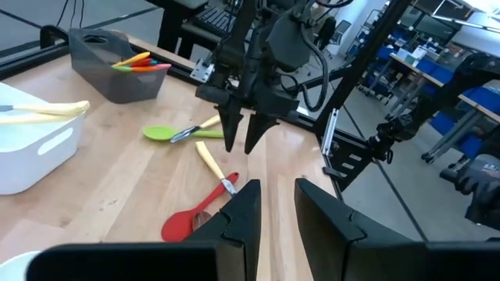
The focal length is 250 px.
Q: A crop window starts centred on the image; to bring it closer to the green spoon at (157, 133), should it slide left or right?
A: left
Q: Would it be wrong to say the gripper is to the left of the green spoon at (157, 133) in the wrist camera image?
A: yes
